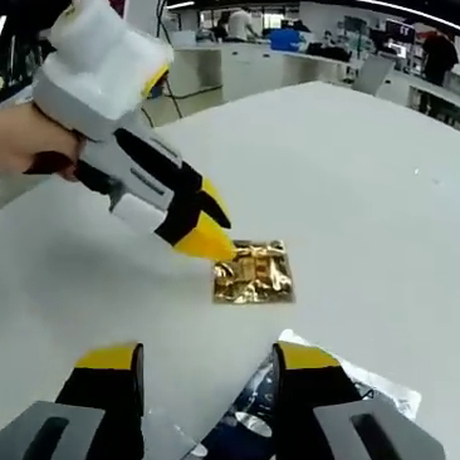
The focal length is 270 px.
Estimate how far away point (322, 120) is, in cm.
48.4
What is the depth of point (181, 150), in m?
0.392
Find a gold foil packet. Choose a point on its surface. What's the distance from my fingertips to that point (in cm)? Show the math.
Where the fingertips would meet: at (231, 337), depth ≈ 12.8 cm
Gold foil packet: at (255, 277), depth ≈ 20.9 cm
Ahead = object depth − fingertip depth = 20.9 − 12.8 = 8.1 cm
Right of the fingertips ≈ 2.6 cm
Down from the fingertips ≈ -1.7 cm
Straight-line distance = √(ahead² + right² + down²) = √(8.1² + 2.6² + (-1.7)²) = 8.7 cm
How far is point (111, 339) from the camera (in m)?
0.173
